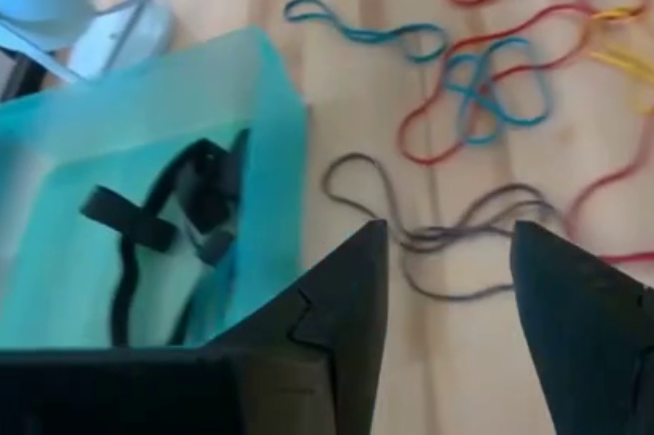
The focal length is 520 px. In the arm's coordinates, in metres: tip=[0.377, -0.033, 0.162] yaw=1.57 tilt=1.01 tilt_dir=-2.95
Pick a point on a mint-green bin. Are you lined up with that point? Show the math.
Mint-green bin: at (5, 265)
Going straight down, the gripper lands at: (528, 392)
Offset right in the picture: about -0.360 m
Offset up in the picture: about 0.105 m
Picture right, in the arm's axes = (cos(yaw), sin(yaw)) = (cos(1.57), sin(1.57)) = (0.001, 1.000)
Picture up, in the arm's axes = (-sin(yaw), cos(yaw)) = (-1.000, 0.001)
Move = offset right * picture right + offset up * picture up = -0.360 * (0.001, 1.000) + 0.105 * (-1.000, 0.001) = (-0.105, -0.360) m
Target = tip + move = (0.377, -0.033) + (-0.105, -0.360) = (0.272, -0.393) m
Length of the move = sqrt((-0.105)^2 + (-0.360)^2) = 0.375 m
Lined up (within 0.02 m)? 0.375 >= 0.02, so no
